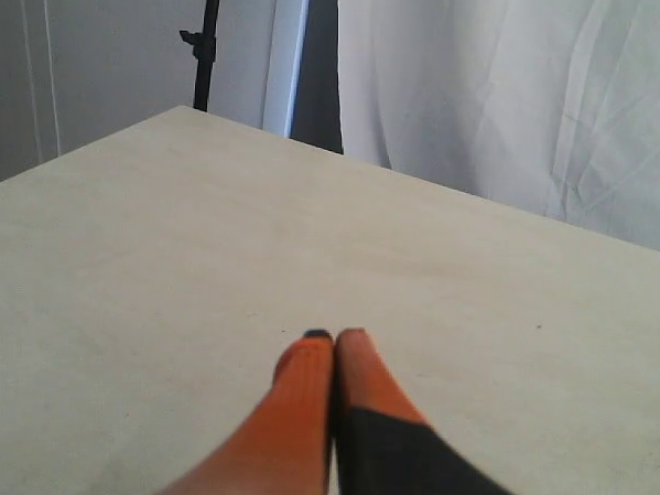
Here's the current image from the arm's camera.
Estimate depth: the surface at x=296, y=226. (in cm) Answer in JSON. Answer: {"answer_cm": 49.6}
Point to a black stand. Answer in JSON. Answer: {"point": [205, 39]}
